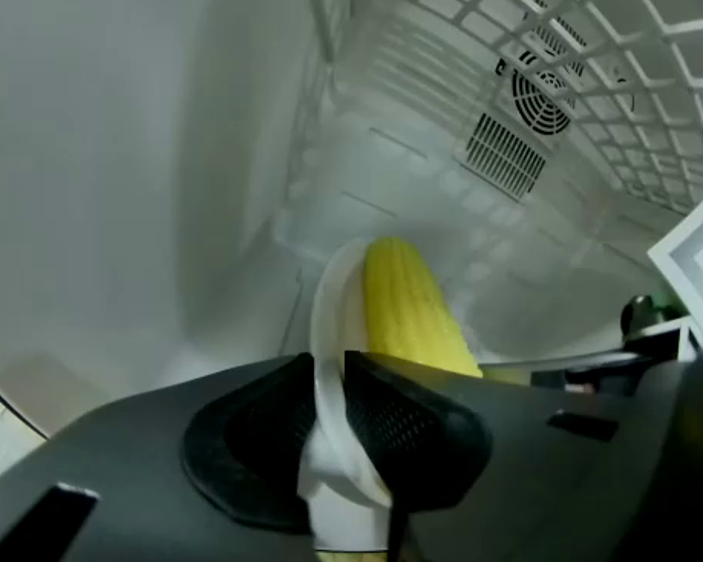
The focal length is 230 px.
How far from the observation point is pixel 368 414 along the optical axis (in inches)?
3.77

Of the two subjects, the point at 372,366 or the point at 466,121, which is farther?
the point at 466,121

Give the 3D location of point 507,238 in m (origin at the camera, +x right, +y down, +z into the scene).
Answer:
(0.166, -0.040, 0.221)

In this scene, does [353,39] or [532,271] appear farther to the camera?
[532,271]

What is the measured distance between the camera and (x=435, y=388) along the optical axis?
2.78 inches

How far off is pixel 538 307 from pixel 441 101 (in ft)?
0.890

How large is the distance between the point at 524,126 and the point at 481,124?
0.043 metres

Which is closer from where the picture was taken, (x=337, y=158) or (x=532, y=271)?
(x=337, y=158)

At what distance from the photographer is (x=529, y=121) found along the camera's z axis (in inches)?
5.94

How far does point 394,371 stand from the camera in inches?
3.40

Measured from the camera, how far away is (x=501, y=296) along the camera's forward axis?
257 mm

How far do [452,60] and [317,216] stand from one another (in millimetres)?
182

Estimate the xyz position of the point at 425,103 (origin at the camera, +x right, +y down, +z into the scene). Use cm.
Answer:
(6.4, -14.3, 15.3)

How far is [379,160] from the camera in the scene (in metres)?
0.178

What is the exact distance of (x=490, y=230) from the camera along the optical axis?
217mm

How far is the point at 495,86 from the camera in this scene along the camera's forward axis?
0.460ft

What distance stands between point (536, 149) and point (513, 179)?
0.039 metres

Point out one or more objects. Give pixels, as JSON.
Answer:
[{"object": "corn", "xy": [411, 311]}, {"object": "white plate", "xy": [328, 294]}, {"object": "fridge", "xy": [66, 127]}]
